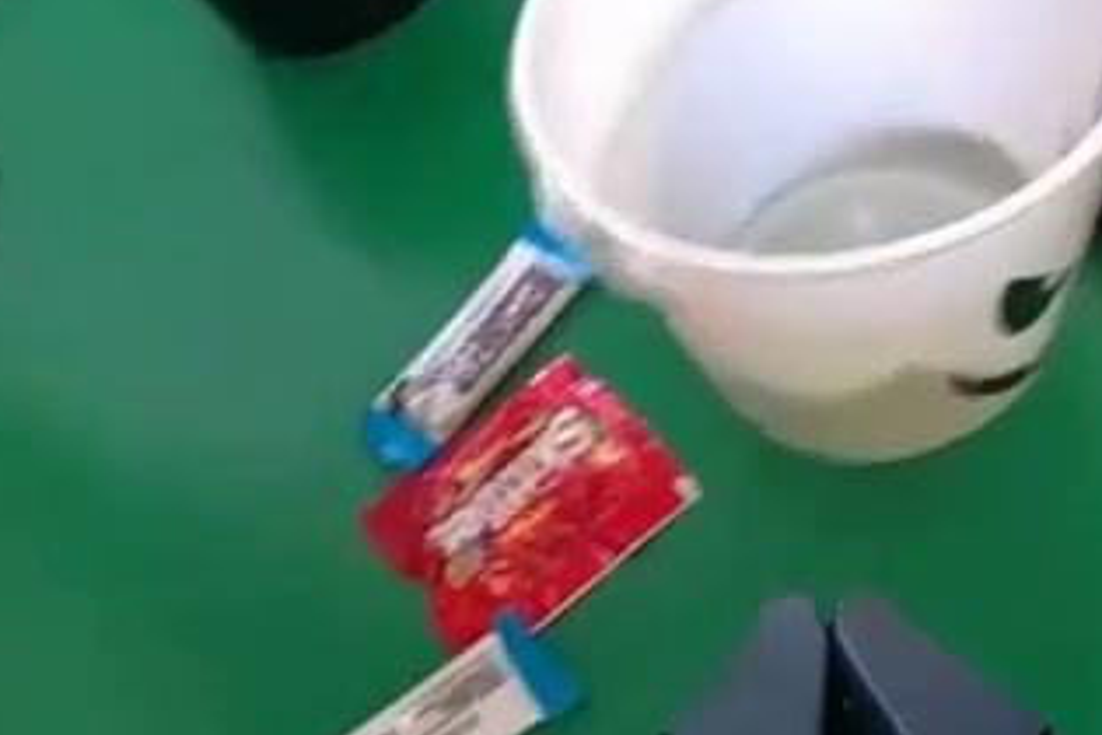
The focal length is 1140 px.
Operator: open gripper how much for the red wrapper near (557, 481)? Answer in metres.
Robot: 0.079
